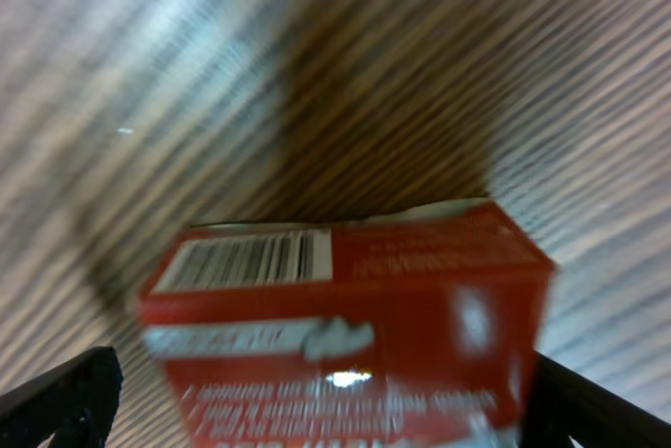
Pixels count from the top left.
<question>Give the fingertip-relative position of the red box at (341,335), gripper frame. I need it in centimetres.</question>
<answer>Right: 0.6 cm, then up: 2.6 cm, then back: 1.8 cm</answer>
